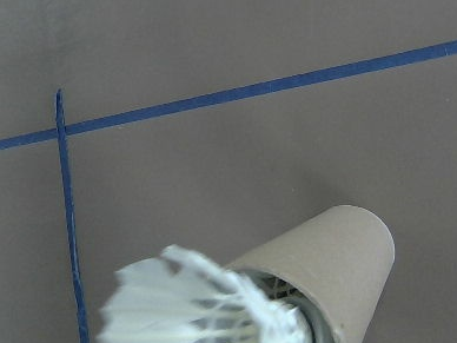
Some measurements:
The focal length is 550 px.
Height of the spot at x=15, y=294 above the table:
0cm
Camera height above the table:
43cm
